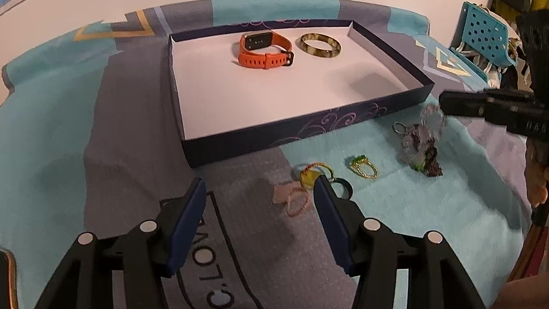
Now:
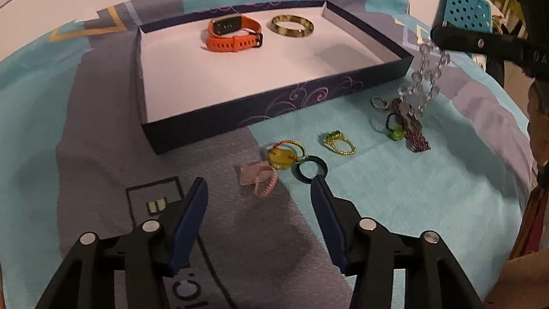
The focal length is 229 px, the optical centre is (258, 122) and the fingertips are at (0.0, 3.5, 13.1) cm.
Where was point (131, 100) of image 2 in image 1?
[164, 110]
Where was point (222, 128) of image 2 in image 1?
[256, 146]
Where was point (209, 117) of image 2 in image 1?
[245, 137]
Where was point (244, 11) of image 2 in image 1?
[274, 27]
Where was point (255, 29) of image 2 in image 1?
[285, 47]
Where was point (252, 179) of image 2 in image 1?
[284, 198]
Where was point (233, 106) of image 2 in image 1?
[269, 128]
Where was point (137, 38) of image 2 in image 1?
[169, 47]
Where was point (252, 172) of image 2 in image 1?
[285, 191]
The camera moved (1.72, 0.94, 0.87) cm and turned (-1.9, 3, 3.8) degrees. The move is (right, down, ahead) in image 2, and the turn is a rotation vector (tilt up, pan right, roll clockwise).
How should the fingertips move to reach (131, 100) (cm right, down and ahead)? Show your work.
In image 1: (164, 110)
Lens distortion: too large to triangulate
Estimated depth: about 19.1 cm
Right of the camera: about -11.9 cm
Down from the camera: about -2.0 cm
Offset = (right, down, depth) - fingertips = (-11.9, -2.0, 19.1) - (0.0, 3.5, 13.1) = (-11.9, -5.5, 6.0) cm
Between the fingers? no
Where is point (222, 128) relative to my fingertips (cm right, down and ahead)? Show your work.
In image 1: (256, 146)
Lens distortion: small
Corrected for the turn = (256, 146) rotated by (1.9, -3, -3.8) degrees = (245, 139)
Disparity in x = 245 - 222 = 23 px
Pixels from centre = 245 - 258 = -13 px
Depth = (focal length * move right - pixels from centre * move ahead) / disparity = (229 * 1.72 - (-13) * 0.87) / 23 = (393.88 - (-11.31)) / 23 = 405.19 / 23 = 17.6 cm
Right of the camera = (x - centre x) * depth / focal length = (222 - 258) * 17.6 / 229 = -2.8 cm
Down from the camera = (y - centre y) * depth / focal length = (128 - 122) * 17.6 / 229 = 0.5 cm
Offset = (right, down, depth) - fingertips = (-2.8, 0.5, 17.6) - (0.0, 3.5, 13.1) = (-2.8, -3.0, 4.5) cm
Between the fingers? no
